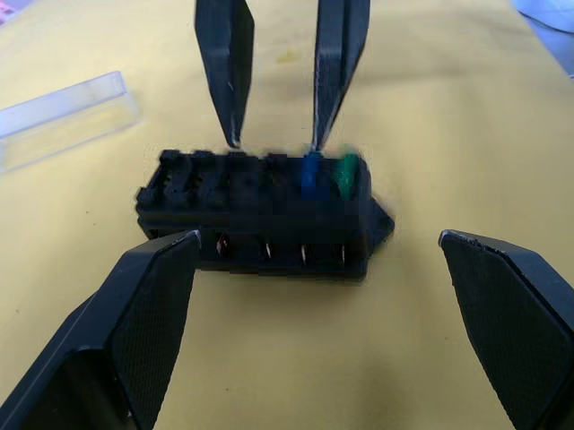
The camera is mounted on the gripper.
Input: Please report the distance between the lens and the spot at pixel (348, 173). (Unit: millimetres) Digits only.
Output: 130
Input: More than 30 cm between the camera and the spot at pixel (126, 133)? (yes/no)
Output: no
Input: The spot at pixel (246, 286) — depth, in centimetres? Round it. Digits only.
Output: 14
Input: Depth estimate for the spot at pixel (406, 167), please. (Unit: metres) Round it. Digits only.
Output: 0.16
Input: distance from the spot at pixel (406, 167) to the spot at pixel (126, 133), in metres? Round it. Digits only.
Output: 0.17
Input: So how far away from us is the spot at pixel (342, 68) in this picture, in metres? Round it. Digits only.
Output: 0.12
